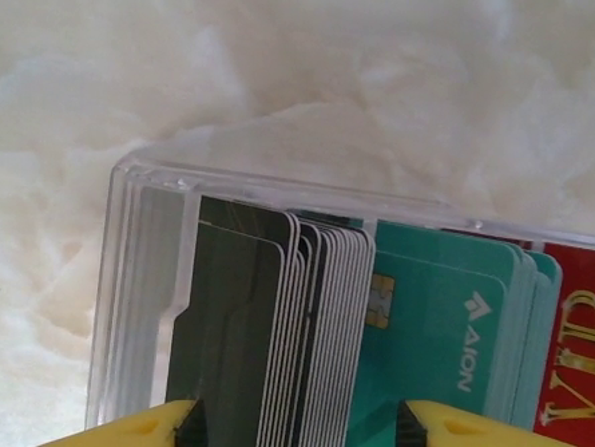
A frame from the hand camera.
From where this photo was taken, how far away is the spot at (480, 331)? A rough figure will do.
10 centimeters
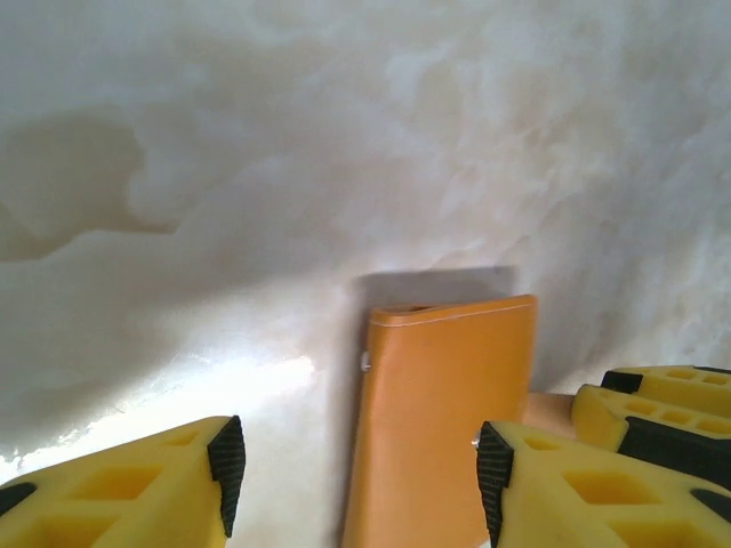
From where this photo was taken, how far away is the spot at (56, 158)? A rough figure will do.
9 centimeters
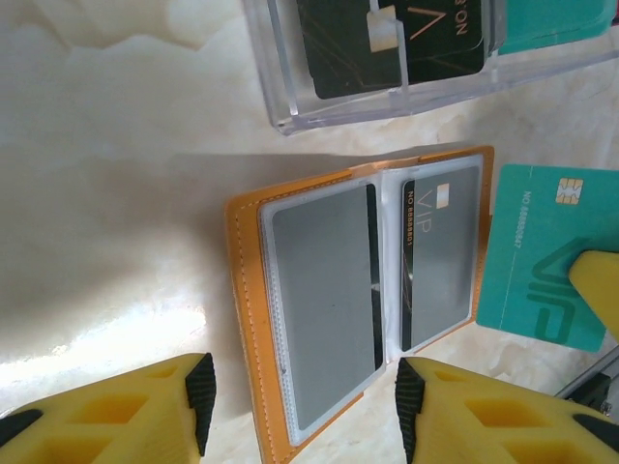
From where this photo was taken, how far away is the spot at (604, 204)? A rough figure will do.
16 centimeters
